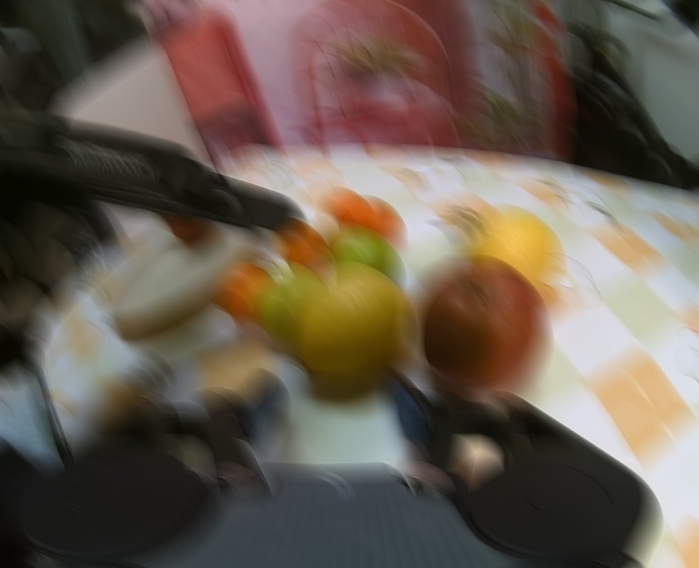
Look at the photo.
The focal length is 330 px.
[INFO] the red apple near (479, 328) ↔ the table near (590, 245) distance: 18.2 cm
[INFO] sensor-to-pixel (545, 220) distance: 24.3 cm
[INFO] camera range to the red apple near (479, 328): 12.6 cm
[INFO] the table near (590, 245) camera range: 20.6 cm
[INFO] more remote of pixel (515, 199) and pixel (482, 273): Pixel (515, 199)
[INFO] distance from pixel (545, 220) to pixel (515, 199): 4.9 cm
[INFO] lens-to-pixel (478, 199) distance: 29.5 cm
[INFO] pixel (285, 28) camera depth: 61.9 cm
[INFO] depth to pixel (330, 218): 30.6 cm
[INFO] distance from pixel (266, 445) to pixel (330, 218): 21.5 cm
